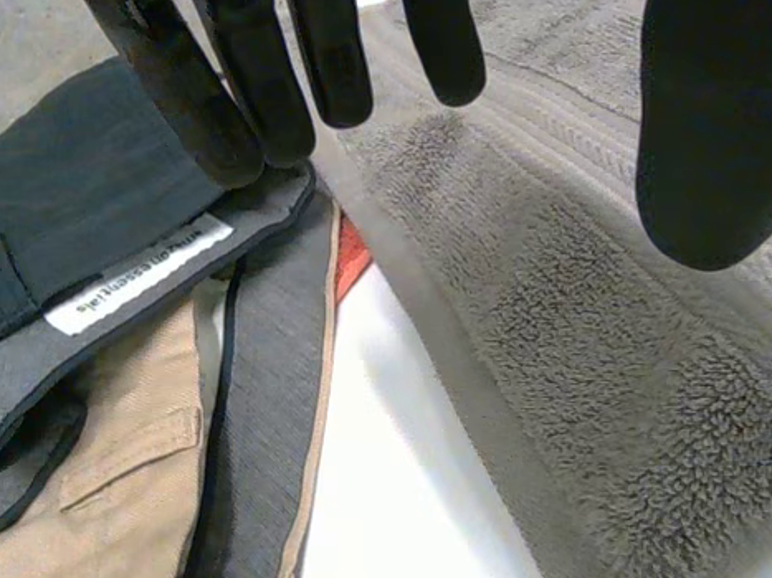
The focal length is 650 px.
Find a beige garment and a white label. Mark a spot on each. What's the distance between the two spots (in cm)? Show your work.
Beige garment: at (95, 554), depth: about 19.5 cm
White label: at (149, 268), depth: about 24.3 cm
Gap in the image plane: about 8.4 cm
Depth gap = 24.3 - 19.5 = 4.8 cm
Total distance = sqrt(gap in the image plane^2 + depth gap^2) = sqrt(8.4^2 + 4.8^2) = 9.7 cm
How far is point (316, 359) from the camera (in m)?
0.243
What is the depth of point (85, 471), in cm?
21.6
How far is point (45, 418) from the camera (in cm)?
22.6
